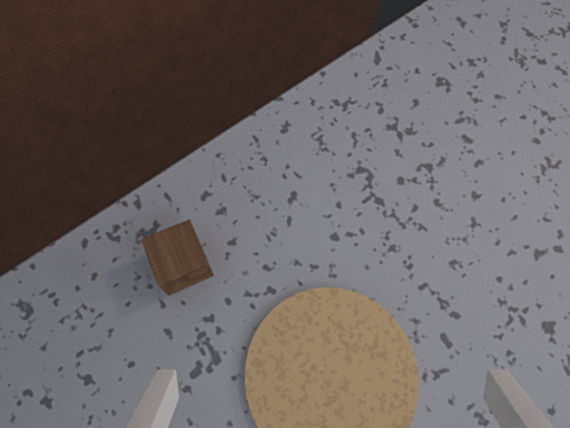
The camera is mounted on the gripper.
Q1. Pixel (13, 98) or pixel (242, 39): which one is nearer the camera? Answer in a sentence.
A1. Pixel (13, 98) is closer to the camera.

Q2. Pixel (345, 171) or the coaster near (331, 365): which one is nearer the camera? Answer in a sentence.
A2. The coaster near (331, 365) is closer to the camera.

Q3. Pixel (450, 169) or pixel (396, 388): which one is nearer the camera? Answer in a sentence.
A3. Pixel (396, 388) is closer to the camera.

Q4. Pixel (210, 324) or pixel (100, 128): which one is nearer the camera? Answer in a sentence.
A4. Pixel (210, 324) is closer to the camera.

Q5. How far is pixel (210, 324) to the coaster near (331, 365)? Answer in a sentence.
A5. My estimate is 68 mm.

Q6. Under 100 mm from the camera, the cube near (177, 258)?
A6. No.

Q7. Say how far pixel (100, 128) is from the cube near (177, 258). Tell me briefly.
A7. About 595 mm, straight-line.

